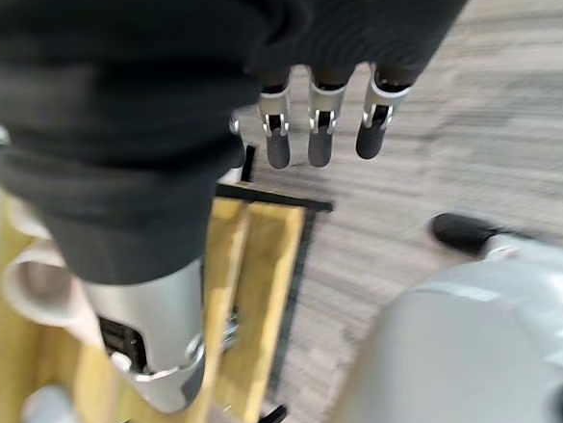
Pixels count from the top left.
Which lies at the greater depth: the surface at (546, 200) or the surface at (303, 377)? The surface at (303, 377)
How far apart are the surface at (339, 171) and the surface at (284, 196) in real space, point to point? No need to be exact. 23 cm
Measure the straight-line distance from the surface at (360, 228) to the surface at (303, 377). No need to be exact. 40 cm
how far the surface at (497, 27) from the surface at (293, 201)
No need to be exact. 49 cm
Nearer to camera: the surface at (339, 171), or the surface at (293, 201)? The surface at (293, 201)
